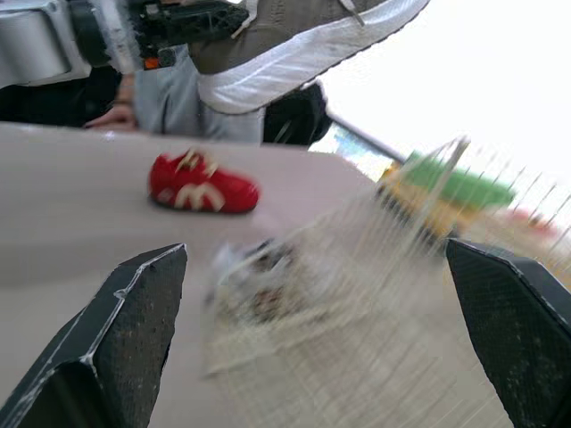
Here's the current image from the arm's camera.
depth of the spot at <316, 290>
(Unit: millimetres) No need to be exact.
359 millimetres.
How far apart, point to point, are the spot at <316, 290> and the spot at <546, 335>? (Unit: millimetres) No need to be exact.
303 millimetres.
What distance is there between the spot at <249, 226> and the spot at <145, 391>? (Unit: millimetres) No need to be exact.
433 millimetres.
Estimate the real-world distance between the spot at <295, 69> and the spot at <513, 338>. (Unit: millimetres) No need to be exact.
306 millimetres.
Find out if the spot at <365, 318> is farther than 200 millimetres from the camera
Yes.
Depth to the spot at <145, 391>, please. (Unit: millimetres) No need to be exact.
74 millimetres.
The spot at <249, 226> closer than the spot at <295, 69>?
No.
